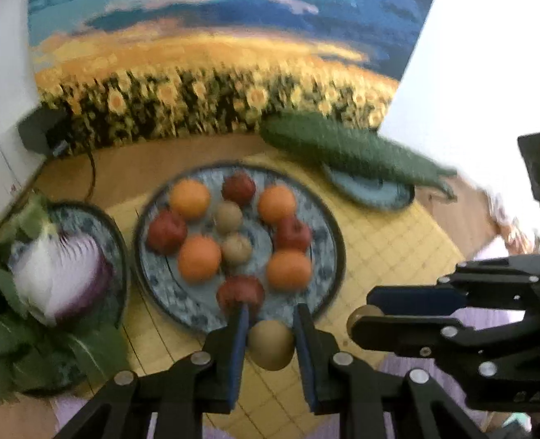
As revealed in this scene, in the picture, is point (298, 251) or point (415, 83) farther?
point (415, 83)

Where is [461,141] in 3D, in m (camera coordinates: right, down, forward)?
(0.374, -0.165, 0.373)

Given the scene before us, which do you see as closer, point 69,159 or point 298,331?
point 298,331

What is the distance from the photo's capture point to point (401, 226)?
278 millimetres

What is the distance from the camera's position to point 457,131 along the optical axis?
1.185 ft

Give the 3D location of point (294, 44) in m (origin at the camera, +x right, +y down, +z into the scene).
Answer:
(0.030, -0.212, 0.249)

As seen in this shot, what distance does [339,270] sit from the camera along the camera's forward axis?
0.20 m

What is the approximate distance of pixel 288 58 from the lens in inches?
10.38

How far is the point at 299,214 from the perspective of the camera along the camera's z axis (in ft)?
0.80

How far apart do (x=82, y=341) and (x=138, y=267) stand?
70mm

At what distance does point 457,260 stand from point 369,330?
25.9 centimetres

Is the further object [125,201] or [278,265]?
[125,201]

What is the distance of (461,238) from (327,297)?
10.84 inches

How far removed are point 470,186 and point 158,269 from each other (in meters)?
0.59

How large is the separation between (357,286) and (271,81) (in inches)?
10.07

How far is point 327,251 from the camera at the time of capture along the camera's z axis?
218 millimetres

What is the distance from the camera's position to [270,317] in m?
0.17

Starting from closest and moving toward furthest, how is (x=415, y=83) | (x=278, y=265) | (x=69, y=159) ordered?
(x=278, y=265), (x=69, y=159), (x=415, y=83)

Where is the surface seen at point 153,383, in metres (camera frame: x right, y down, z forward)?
(-0.038, 0.052, 0.062)

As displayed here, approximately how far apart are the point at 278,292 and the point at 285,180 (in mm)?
117

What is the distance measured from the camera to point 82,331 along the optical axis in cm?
11.7

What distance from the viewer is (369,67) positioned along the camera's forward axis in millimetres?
291

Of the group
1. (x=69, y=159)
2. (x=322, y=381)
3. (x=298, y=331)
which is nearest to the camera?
(x=322, y=381)
